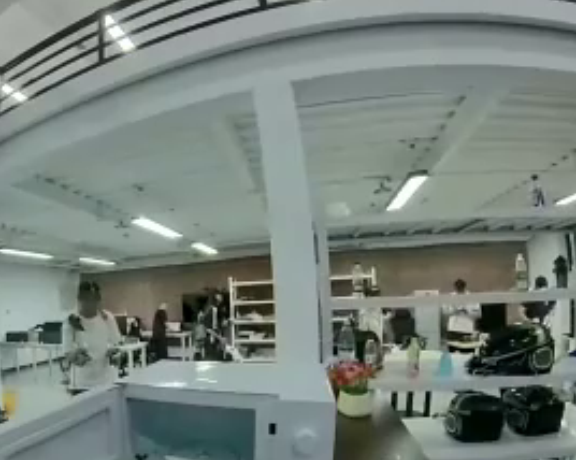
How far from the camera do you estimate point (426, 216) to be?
170.0 centimetres

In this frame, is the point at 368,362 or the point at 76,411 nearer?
the point at 76,411

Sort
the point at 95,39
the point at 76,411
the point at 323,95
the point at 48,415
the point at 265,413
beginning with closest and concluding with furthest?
the point at 48,415, the point at 76,411, the point at 265,413, the point at 323,95, the point at 95,39

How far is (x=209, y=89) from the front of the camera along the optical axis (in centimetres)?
182.9

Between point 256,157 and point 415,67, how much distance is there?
1812mm

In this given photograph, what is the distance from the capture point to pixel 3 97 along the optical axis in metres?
2.238

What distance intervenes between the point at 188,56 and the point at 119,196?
2413 millimetres

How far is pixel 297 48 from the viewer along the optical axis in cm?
183.1

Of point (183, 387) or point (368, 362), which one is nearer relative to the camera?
point (183, 387)

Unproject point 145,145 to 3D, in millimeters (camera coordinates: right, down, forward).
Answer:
(-1151, -771, 2629)

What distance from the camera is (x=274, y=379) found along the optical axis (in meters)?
0.630

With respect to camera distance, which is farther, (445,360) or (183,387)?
(445,360)

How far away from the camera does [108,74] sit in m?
1.813

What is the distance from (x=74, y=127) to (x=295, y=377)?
2.123m

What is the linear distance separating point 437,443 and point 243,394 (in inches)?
67.64

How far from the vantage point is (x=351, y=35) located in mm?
1824

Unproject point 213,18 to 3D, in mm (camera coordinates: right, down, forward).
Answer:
(-397, -1494, 2175)

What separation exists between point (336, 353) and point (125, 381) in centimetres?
130.1

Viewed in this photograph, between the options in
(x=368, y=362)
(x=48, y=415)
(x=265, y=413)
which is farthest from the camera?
(x=368, y=362)

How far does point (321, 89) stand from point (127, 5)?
1.697 metres

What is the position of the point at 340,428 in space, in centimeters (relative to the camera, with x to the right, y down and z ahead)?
(20.4, 59.7, 94.9)

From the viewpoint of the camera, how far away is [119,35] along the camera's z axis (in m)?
2.257

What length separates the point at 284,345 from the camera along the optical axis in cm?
155.2
